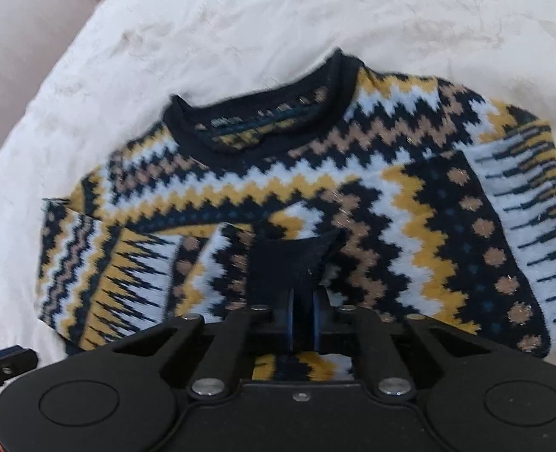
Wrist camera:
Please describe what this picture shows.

The picture shows a patterned sweater in black, yellow, white and brown lying on a pale, soft-looking surface, with a black gripper in the foreground.

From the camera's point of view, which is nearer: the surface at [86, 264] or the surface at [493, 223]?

The surface at [493, 223]

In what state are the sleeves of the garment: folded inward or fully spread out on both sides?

One sleeve folded inward

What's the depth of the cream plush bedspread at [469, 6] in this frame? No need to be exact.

About 20 centimeters

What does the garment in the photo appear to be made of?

The garment appears to be made of knitted fabric.

